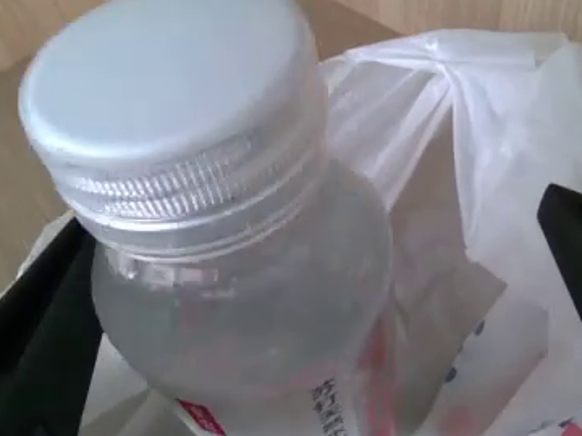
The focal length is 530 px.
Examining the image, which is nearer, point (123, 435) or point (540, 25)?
point (123, 435)

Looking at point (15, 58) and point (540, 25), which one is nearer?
point (540, 25)

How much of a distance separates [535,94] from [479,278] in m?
0.080

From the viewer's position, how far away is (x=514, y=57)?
193 mm

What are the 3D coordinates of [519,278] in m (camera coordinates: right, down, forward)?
(0.085, 0.022, 0.196)

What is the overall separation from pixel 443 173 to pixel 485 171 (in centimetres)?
3.5

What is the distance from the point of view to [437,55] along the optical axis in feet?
0.740

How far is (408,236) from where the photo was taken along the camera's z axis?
0.251m

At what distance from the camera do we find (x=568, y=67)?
17.3 cm

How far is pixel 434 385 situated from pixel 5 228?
268mm

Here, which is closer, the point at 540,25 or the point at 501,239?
the point at 501,239

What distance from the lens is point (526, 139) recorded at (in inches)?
7.61

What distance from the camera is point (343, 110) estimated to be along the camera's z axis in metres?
0.261

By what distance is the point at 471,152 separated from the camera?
231mm

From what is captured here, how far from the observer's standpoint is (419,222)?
25.1 cm

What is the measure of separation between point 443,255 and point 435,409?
2.79 inches

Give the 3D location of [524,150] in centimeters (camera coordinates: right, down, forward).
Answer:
(8.5, -2.4, 19.4)
